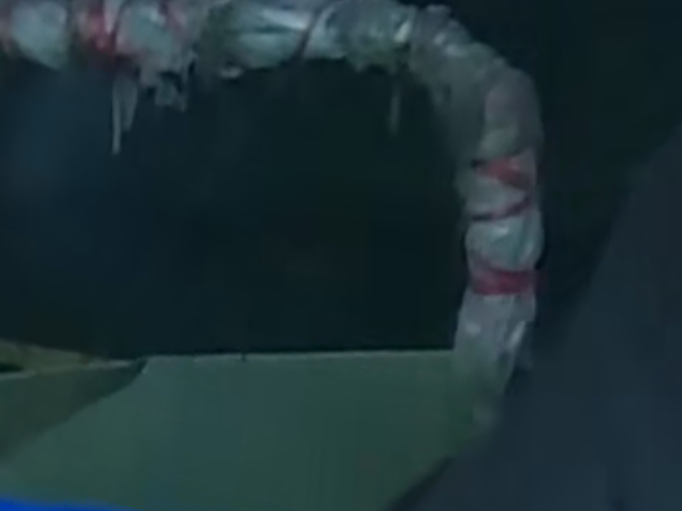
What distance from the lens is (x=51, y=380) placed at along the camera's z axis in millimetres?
903

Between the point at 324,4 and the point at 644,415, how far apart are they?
0.456m

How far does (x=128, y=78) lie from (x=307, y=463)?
0.355m

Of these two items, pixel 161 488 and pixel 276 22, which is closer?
pixel 276 22

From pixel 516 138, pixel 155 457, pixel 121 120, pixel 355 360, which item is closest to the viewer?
pixel 516 138

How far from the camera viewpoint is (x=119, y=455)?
3.103ft

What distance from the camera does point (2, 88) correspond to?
2.408 ft

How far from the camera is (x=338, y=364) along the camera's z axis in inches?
33.68

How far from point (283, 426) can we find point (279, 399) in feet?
0.089

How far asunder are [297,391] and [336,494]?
10.7cm

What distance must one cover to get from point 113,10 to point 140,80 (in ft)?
0.141

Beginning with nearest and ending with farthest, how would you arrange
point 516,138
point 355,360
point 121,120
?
1. point 516,138
2. point 121,120
3. point 355,360

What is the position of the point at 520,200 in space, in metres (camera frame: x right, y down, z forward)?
(0.099, -0.030, 0.673)

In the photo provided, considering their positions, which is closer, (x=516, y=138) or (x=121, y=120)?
(x=516, y=138)

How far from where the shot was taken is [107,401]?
36.01 inches

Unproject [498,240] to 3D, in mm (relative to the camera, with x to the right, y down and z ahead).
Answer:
(88, -8, 683)

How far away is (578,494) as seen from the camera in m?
0.241

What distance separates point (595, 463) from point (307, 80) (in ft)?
1.531

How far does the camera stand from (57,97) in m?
0.738

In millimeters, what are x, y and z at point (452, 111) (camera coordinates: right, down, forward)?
(63, -82, 687)

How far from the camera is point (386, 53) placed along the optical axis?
657 millimetres

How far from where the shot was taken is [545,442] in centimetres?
25.4

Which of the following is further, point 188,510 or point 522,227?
point 188,510
